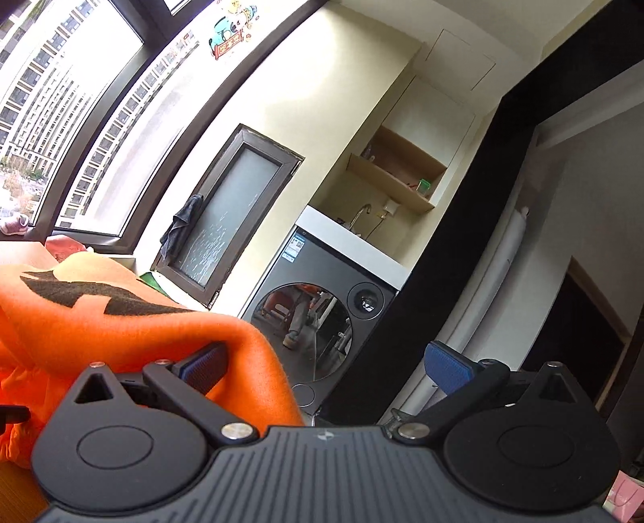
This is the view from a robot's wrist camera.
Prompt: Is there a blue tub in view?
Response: no

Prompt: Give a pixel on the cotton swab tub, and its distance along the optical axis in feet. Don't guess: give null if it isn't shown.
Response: null

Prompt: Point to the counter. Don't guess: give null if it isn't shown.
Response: (350, 241)

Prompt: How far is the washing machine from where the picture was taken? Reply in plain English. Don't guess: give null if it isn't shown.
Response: Relative to the camera, the washing machine sits at a depth of 5.0 feet.

